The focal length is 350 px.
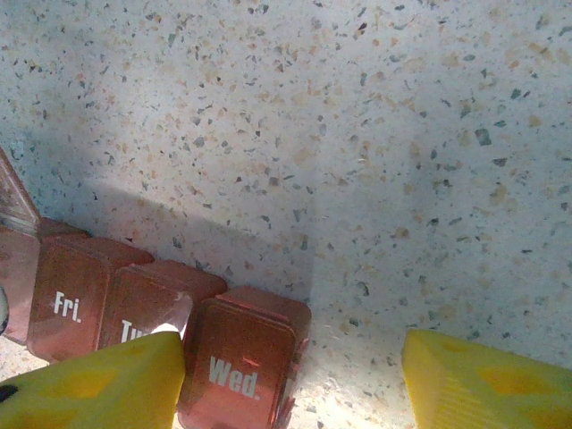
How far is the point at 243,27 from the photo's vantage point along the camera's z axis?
10.8cm

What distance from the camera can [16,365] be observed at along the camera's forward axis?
147 millimetres

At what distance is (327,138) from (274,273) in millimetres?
44

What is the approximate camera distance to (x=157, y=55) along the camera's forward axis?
4.64 inches

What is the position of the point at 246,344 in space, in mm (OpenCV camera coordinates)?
(-11, 32, 90)

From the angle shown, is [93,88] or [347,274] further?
[93,88]

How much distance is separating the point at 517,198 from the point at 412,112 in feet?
0.116

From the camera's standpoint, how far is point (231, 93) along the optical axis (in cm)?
11.1

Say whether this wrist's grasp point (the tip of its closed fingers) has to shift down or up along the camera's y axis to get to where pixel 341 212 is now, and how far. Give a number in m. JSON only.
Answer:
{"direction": "up", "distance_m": 0.036}

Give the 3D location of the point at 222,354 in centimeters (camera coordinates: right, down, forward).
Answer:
(-1.7, 3.6, 9.1)

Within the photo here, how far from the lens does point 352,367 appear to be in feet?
0.342

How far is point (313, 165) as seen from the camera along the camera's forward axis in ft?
0.343

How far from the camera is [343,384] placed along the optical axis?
105 mm

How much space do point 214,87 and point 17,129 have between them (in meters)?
0.089

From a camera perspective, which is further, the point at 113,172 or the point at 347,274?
the point at 113,172

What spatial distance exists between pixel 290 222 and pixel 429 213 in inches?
1.57

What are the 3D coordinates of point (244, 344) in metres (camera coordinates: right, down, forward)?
(-0.011, 0.033, 0.090)

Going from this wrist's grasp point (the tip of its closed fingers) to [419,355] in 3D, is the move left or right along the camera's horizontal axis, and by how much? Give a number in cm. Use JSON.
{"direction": "right", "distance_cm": 3.0}

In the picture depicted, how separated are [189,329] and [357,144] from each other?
69 millimetres

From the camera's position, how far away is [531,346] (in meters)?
0.090

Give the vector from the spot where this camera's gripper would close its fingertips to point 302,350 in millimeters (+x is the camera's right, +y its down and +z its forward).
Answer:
(3, 2, 4)

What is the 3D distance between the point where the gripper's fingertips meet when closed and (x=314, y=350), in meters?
0.017

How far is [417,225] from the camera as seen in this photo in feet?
0.317

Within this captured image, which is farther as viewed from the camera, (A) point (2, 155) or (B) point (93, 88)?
(B) point (93, 88)

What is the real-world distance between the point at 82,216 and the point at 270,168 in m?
0.077
